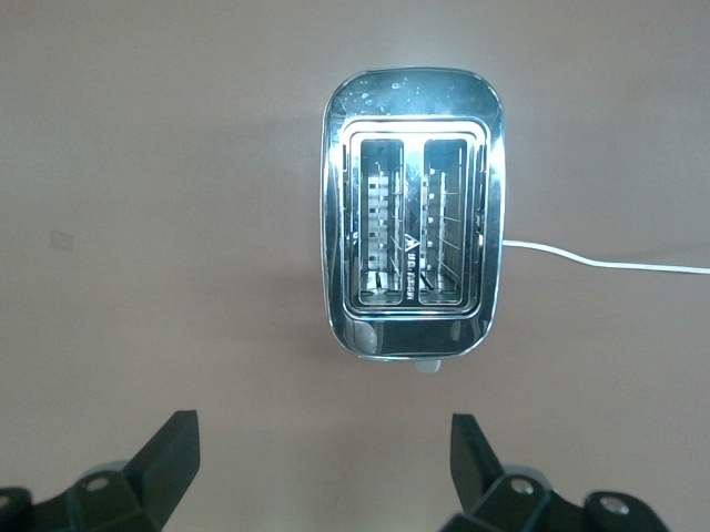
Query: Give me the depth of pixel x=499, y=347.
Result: It's 572 mm away.
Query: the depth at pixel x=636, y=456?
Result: 596 mm.
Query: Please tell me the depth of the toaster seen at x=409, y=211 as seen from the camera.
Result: 367 mm.
